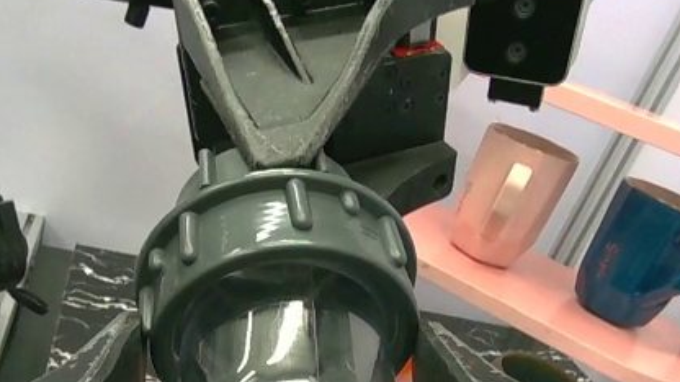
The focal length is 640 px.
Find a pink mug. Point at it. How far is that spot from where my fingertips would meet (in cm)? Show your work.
Where the fingertips would meet: at (284, 330), depth ≈ 14.9 cm
Pink mug: at (520, 173), depth ≈ 49.0 cm
Forward = object depth - fingertip depth = 49.0 - 14.9 = 34.1 cm
Right of the fingertips ≈ 17.7 cm
Down from the fingertips ≈ -7.6 cm
Total distance = √(forward² + right² + down²) = √(34.1² + 17.7² + (-7.6)²) = 39.2 cm
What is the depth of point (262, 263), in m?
0.12
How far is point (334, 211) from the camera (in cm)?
13.2
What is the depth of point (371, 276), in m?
0.13
